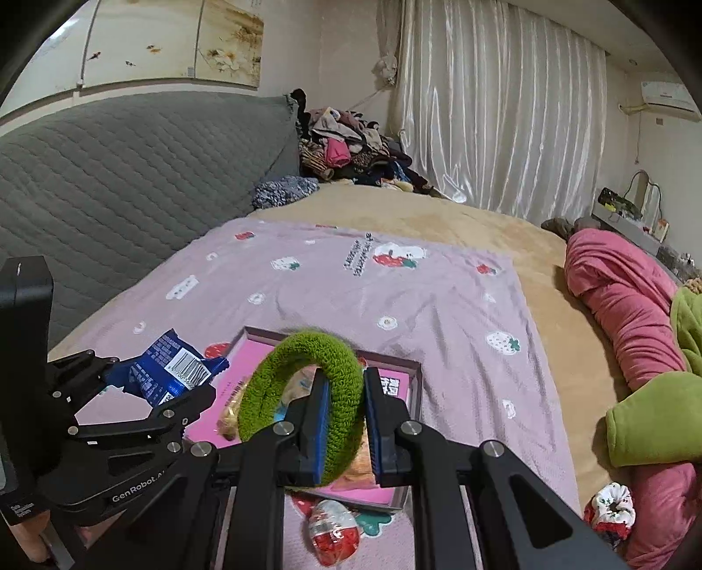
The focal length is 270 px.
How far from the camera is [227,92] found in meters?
0.95

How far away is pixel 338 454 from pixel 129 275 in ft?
2.73

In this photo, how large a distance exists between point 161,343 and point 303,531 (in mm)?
248

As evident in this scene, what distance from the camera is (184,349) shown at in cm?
16.6

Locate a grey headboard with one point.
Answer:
(109, 184)

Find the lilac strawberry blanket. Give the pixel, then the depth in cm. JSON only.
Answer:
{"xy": [351, 285], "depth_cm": 59.9}

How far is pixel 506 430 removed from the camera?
31.8cm

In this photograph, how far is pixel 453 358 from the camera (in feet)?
1.43

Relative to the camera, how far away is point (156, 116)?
554 mm

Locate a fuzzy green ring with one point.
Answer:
[302,394]

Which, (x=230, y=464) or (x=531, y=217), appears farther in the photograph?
(x=531, y=217)

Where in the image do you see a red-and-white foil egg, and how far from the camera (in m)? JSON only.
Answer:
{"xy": [333, 530], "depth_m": 0.195}

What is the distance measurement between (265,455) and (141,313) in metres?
0.61

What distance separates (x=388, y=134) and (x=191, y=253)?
219.1 cm

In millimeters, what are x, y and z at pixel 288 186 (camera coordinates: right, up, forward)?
(-298, 594, 1213)

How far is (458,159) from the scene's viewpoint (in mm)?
1964

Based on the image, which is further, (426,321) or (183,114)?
(183,114)

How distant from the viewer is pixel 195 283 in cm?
58.4

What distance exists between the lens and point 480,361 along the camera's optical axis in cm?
42.8

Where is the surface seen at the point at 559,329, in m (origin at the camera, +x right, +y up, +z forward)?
(0.517, -0.057, 0.510)

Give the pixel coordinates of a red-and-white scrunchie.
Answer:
[612,509]

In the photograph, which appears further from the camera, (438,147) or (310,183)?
(438,147)
